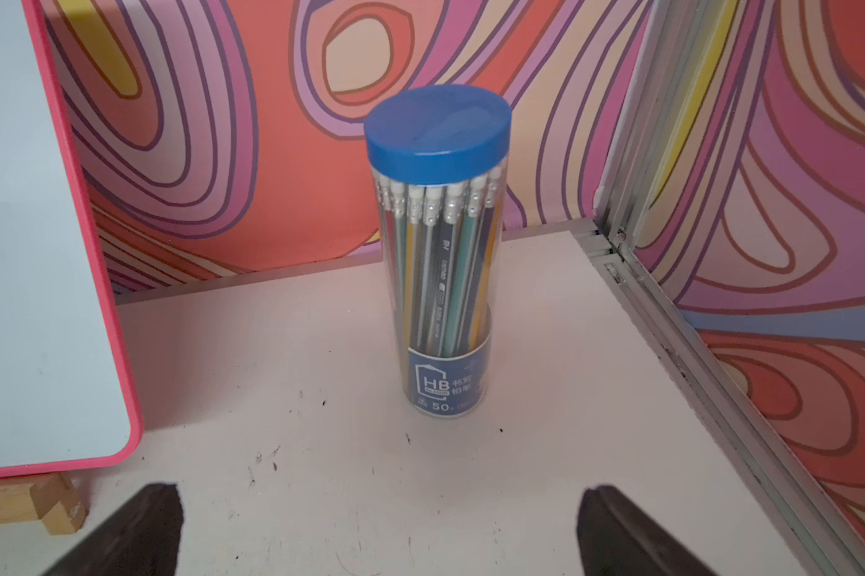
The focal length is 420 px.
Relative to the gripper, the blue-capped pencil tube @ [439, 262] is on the right.
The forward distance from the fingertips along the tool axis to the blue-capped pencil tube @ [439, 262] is 13.7 centimetres.
